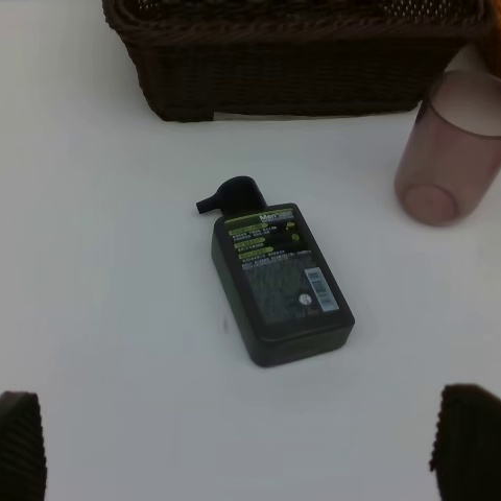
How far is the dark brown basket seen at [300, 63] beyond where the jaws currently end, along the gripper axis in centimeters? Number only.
39.9
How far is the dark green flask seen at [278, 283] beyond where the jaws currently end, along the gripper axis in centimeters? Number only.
25.3
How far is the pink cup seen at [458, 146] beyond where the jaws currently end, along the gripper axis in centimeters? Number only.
30.3
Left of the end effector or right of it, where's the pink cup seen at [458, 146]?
right
